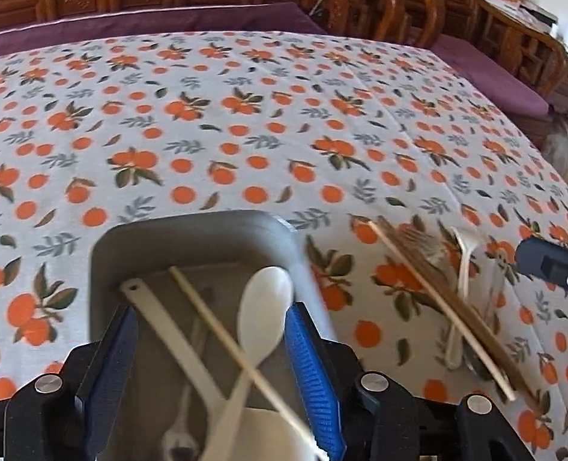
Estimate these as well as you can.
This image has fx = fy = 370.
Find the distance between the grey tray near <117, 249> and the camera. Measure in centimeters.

I'd say 20.8 cm.

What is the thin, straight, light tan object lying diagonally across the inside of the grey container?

It looks like a wooden chopstick.

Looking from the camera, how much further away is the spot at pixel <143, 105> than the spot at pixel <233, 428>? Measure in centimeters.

21.2 cm farther.

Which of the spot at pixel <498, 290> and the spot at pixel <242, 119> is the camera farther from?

The spot at pixel <242, 119> is farther.

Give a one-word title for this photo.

Utensils

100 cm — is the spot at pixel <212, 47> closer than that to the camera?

Yes.

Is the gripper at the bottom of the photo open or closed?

The gripper is open, with a wide gap between its fingers.

